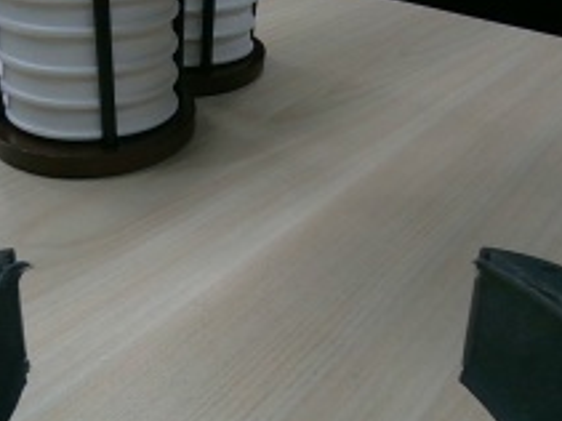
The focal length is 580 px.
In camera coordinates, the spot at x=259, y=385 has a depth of 17.4 cm.
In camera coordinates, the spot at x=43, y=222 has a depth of 22.7 cm.
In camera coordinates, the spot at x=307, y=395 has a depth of 17.3 cm.
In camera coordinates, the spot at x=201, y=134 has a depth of 30.1 cm.
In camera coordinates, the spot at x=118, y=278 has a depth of 20.4 cm.
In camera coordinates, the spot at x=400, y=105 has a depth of 35.2 cm.
